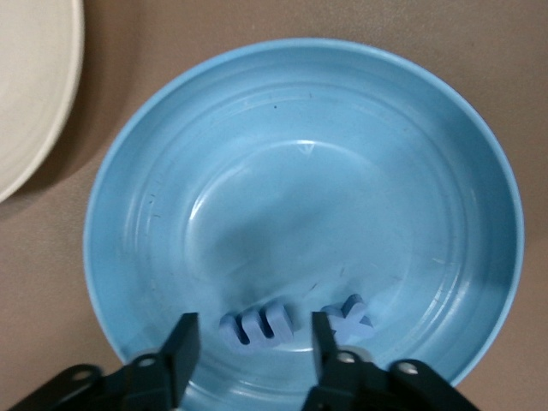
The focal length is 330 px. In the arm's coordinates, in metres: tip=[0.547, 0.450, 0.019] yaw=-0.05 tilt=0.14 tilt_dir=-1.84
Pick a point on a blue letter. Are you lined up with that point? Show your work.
Blue letter: at (261, 325)
Going straight down, the gripper lands at: (255, 317)
Offset right in the image ≈ 0.003 m
Offset up in the image ≈ -0.006 m
Image right, in the arm's axes = (cos(yaw), sin(yaw)) = (cos(-0.05), sin(-0.05)) = (0.999, -0.050)
Image up, in the arm's axes = (-sin(yaw), cos(yaw)) = (0.050, 0.999)
Move = offset right * image right + offset up * image up = 0.003 * (0.999, -0.050) + (-0.006) * (0.050, 0.999) = (0.003, -0.006) m
Target = tip + move = (0.547, 0.450) + (0.003, -0.006) = (0.550, 0.444) m
Distance to move = sqrt(0.003^2 + (-0.006)^2) = 0.007 m
Lined up (within 0.02 m)? 0.007 < 0.02, so yes
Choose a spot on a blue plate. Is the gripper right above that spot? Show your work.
Blue plate: at (300, 154)
Going straight down, the gripper lands at: (255, 317)
Offset right in the image ≈ 0.023 m
Offset up in the image ≈ 0.082 m
Image right, in the arm's axes = (cos(yaw), sin(yaw)) = (cos(-0.05), sin(-0.05)) = (0.999, -0.050)
Image up, in the arm's axes = (-sin(yaw), cos(yaw)) = (0.050, 0.999)
Move = offset right * image right + offset up * image up = 0.023 * (0.999, -0.050) + 0.082 * (0.050, 0.999) = (0.027, 0.081) m
Target = tip + move = (0.547, 0.450) + (0.027, 0.081) = (0.574, 0.531) m
Distance to move = sqrt(0.027^2 + 0.081^2) = 0.085 m
Lined up (within 0.02 m)? 0.085 >= 0.02, so no
